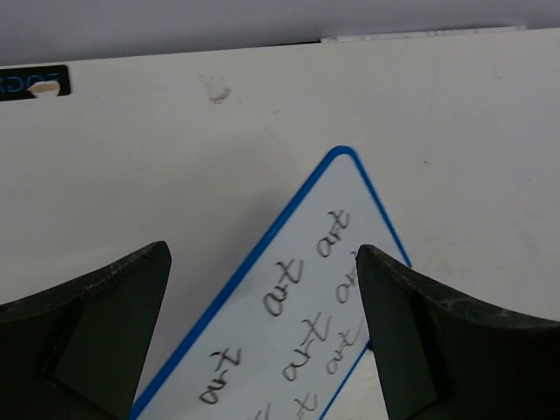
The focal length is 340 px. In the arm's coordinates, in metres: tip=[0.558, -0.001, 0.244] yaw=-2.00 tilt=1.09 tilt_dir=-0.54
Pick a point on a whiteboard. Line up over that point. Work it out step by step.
Whiteboard: at (275, 347)
Going straight down, the gripper lands at: (242, 261)
Error right in the picture ≈ 0.031 m
Error up in the picture ≈ -0.063 m
Picture right, in the arm's axes = (cos(yaw), sin(yaw)) = (cos(-2.00), sin(-2.00)) = (-0.416, -0.909)
Picture up, in the arm's axes = (-sin(yaw), cos(yaw)) = (0.909, -0.416)
Move = error right * picture right + error up * picture up = 0.031 * (-0.416, -0.909) + (-0.063) * (0.909, -0.416) = (-0.070, -0.002) m
Target = tip + move = (0.558, -0.001) + (-0.070, -0.002) = (0.488, -0.003) m
Distance to move = sqrt((-0.070)^2 + (-0.002)^2) = 0.070 m
Lined up before moving (within 0.02 m)? 0.070 >= 0.02, so no
